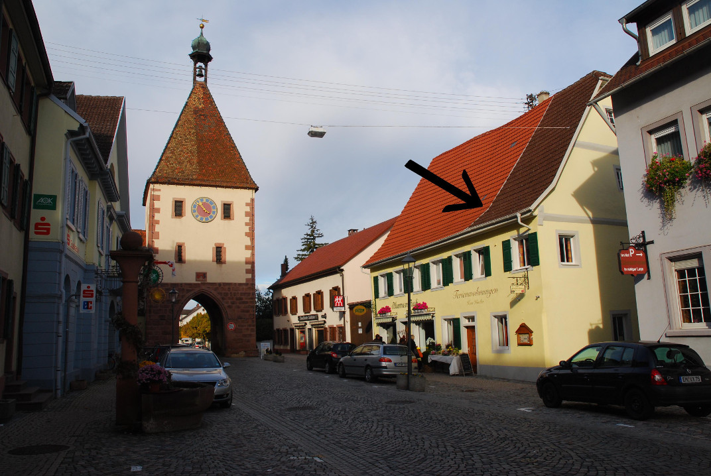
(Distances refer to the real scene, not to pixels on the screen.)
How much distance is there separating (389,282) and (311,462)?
2232cm

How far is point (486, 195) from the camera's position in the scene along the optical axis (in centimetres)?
2462

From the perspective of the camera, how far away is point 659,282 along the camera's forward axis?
14758 millimetres

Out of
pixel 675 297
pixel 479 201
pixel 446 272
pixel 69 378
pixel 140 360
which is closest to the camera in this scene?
pixel 479 201

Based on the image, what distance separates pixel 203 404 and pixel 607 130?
17.5m

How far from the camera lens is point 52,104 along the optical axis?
57.3ft

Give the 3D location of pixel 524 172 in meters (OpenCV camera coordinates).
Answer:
(6.52, -2.55, 23.28)

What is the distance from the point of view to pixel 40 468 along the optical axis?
7.85 meters

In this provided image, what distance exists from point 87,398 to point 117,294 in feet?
40.3

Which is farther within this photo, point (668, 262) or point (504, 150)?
point (504, 150)

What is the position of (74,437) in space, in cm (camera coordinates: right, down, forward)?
(-475, 338, 1020)

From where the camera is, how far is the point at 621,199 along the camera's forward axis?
2205cm

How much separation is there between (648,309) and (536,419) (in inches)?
206

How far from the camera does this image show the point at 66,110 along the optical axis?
17500mm

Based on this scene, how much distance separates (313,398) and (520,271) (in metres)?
8.70

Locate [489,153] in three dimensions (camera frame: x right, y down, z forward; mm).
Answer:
(6088, -3833, 27312)

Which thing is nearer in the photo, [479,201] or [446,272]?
[479,201]

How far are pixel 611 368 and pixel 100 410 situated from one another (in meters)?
11.3

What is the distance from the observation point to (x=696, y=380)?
36.9 feet

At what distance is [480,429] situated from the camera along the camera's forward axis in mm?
10773

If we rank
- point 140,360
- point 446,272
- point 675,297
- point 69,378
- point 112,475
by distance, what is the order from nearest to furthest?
point 112,475, point 140,360, point 675,297, point 69,378, point 446,272

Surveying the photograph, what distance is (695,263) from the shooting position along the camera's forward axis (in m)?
14.1

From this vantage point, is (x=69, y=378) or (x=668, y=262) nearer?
(x=668, y=262)
